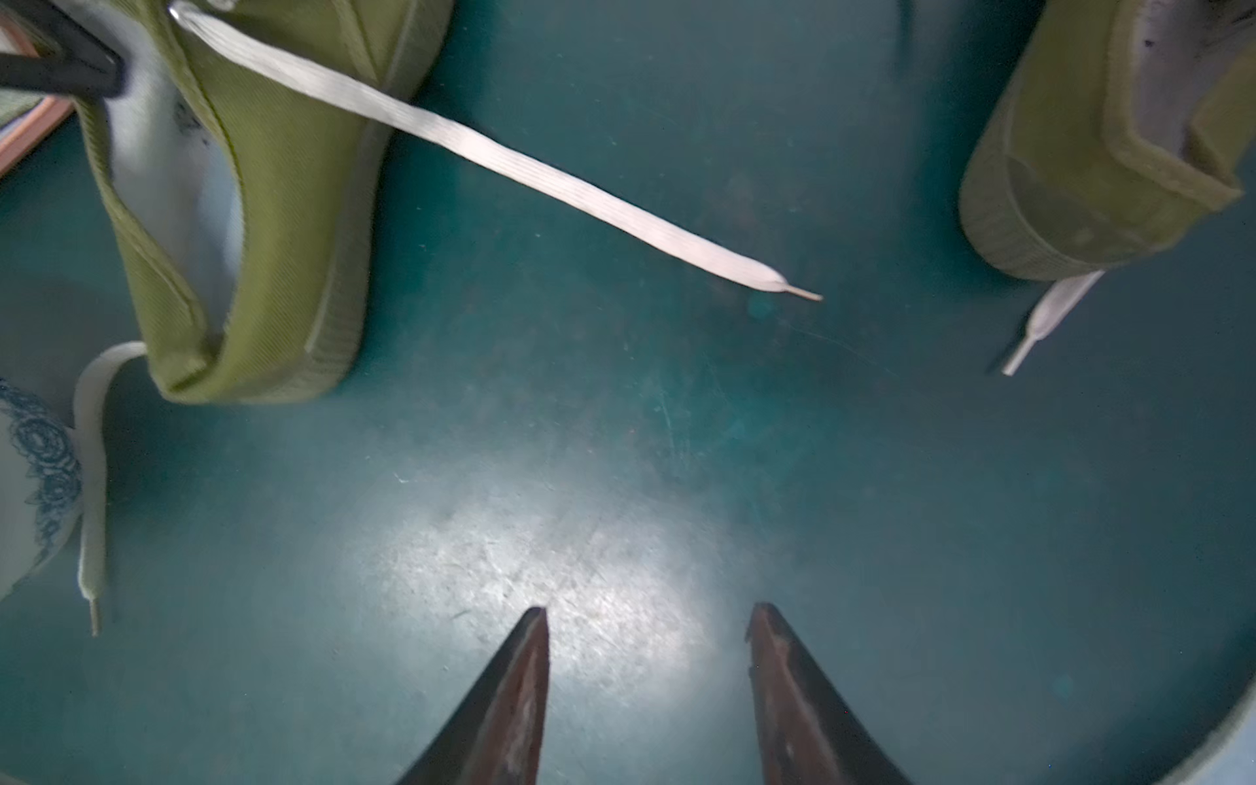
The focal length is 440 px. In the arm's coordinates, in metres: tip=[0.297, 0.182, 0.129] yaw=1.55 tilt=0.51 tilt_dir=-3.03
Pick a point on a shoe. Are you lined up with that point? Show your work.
Shoe: pixel (1118, 135)
Going straight down, the gripper lands at: (663, 510)
Error right in the image ~ 0.142 m
Error up in the image ~ 0.127 m
Image right, in the arm's axes = (cos(yaw), sin(yaw)) = (cos(1.55), sin(1.55)) = (0.021, 1.000)
Image up, in the arm's axes = (-sin(yaw), cos(yaw)) = (-1.000, 0.021)
Move = error right * image right + error up * image up = 0.142 * (0.021, 1.000) + 0.127 * (-1.000, 0.021) = (-0.124, 0.145) m
Goal = tip + move = (0.297, 0.182) + (-0.124, 0.145) = (0.173, 0.327) m
Length of the move = sqrt((-0.124)**2 + 0.145**2) = 0.191 m
Lined up (within 0.02 m)? 0.191 >= 0.02, so no
